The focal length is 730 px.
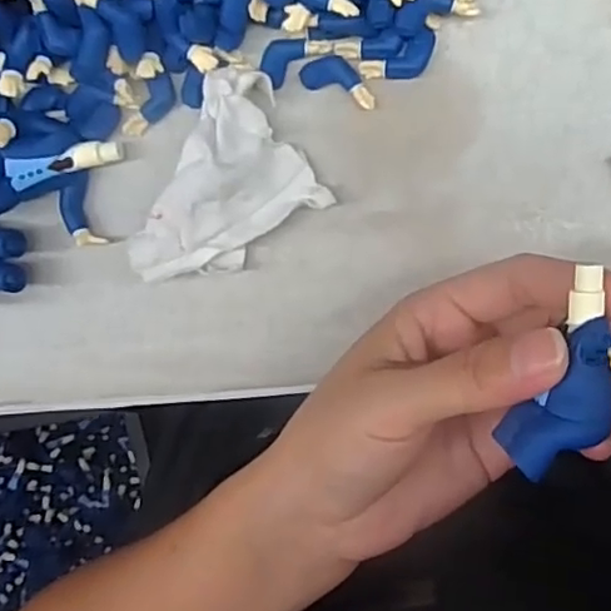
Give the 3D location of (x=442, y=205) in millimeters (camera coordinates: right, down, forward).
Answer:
(52, -37, 264)

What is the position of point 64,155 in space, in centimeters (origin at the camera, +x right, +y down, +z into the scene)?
(-8.5, -5.4, 27.2)

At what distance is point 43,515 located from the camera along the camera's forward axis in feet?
3.187

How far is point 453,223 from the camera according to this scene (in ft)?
0.866

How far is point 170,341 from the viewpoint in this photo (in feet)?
0.939

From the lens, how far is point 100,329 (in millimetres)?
292

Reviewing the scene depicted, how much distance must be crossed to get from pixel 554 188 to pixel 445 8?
2.89 inches

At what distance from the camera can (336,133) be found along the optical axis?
0.268 m

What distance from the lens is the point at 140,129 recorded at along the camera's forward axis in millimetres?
278

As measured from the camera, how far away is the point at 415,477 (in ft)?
0.760

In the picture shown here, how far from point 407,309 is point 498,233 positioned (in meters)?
0.059

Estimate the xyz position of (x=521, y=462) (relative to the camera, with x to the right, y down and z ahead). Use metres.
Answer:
(0.057, 0.041, 0.184)

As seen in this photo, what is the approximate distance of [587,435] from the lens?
0.181 metres

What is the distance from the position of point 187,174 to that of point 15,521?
857 millimetres

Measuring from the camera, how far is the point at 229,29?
0.254m

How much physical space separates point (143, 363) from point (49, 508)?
766 millimetres
